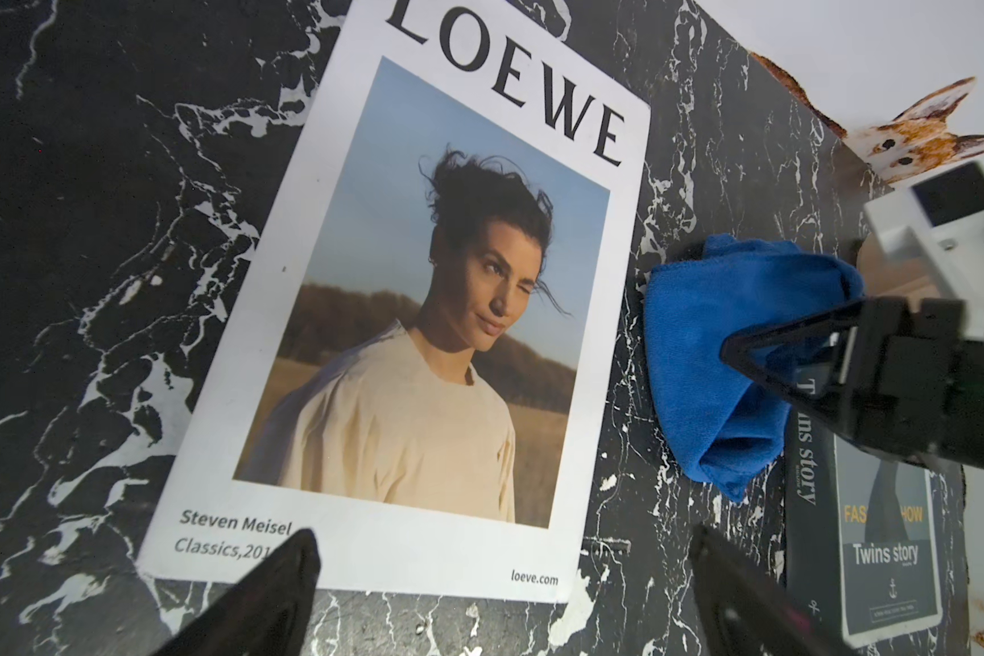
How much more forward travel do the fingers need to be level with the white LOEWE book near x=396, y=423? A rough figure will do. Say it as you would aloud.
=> Nine centimetres
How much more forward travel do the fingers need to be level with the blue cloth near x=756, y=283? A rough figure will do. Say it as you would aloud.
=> Seventeen centimetres
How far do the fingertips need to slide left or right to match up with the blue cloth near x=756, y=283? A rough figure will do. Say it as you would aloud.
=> Sixteen centimetres right
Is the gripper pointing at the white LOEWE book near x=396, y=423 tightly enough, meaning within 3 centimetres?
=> No
